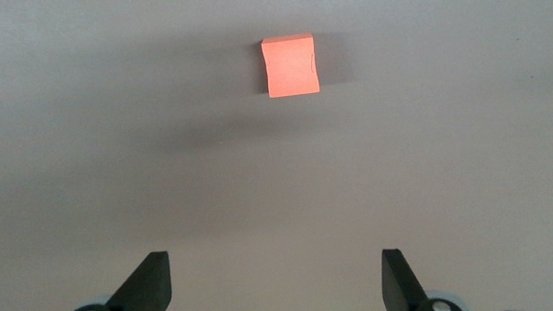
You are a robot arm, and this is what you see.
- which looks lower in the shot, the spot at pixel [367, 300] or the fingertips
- the spot at pixel [367, 300]
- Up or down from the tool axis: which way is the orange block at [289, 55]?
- up
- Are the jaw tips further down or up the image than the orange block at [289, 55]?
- down
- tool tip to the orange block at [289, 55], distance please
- about 289mm
